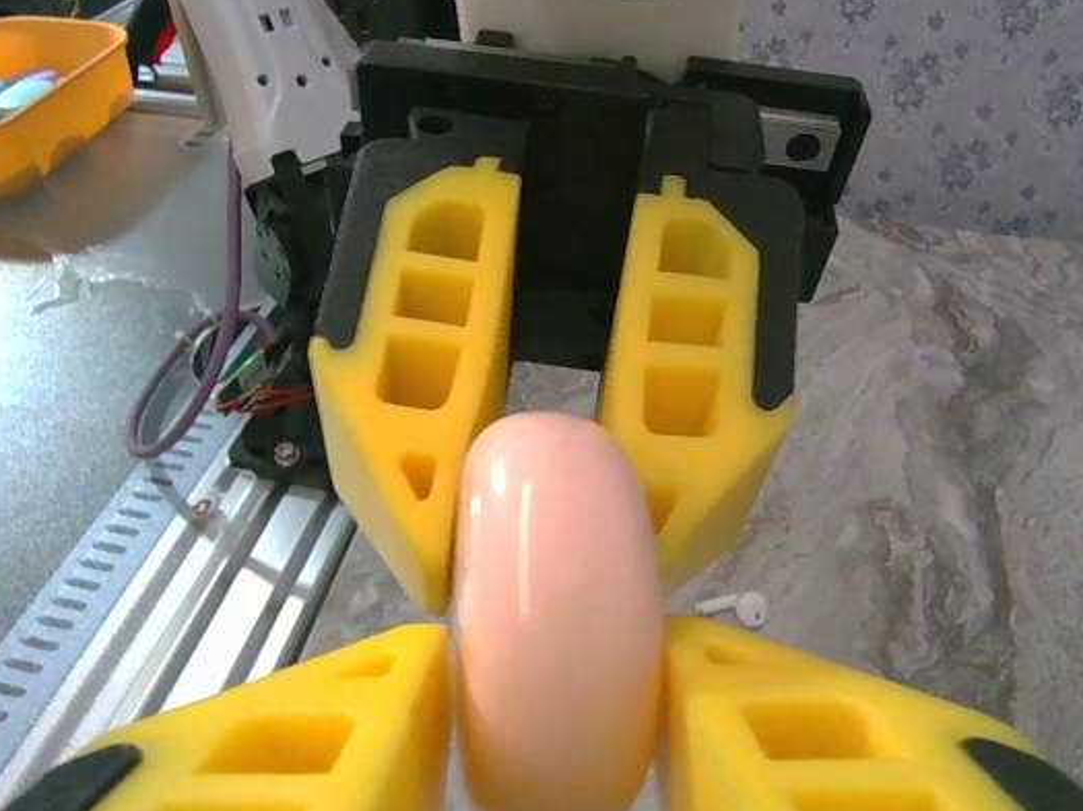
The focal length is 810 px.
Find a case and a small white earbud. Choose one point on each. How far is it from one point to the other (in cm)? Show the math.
Case: at (560, 622), depth ≈ 7.5 cm
Small white earbud: at (735, 607), depth ≈ 38.5 cm
Offset across the image ≈ 13.3 cm
Depth offset = 38.5 - 7.5 = 31.0 cm
Straight-line distance = sqrt(offset across the image^2 + depth offset^2) = sqrt(13.3^2 + 31.0^2) = 33.7 cm
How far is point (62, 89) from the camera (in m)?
0.682
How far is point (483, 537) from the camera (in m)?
0.082
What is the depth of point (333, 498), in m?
0.437
